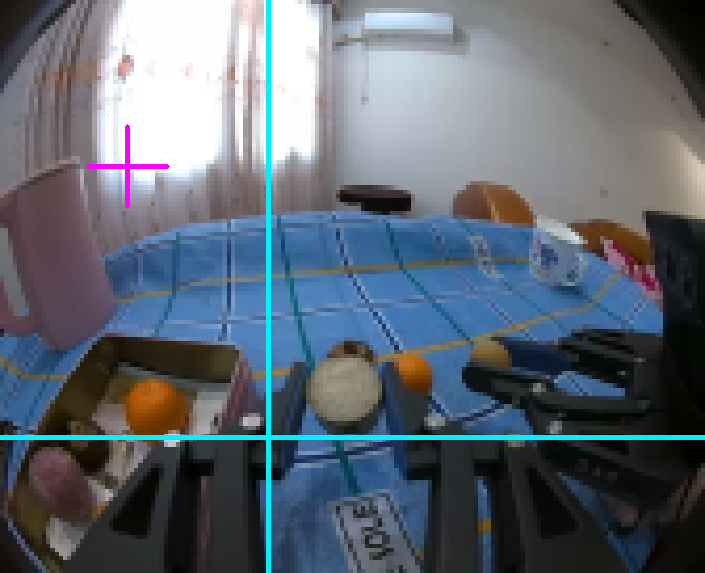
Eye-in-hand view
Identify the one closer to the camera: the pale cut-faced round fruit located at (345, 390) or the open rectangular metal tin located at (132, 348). The pale cut-faced round fruit is nearer.
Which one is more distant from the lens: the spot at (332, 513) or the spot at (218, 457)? It's the spot at (332, 513).
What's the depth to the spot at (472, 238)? Roughly 40.3 cm from the viewpoint.
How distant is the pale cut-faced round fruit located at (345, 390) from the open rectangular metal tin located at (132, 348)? Estimated: 18.9 cm.
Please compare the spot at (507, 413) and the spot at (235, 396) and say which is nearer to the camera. The nearer one is the spot at (235, 396).
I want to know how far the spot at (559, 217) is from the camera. Roughly 192.6 cm.
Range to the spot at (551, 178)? Somewhere near 180.0 cm.
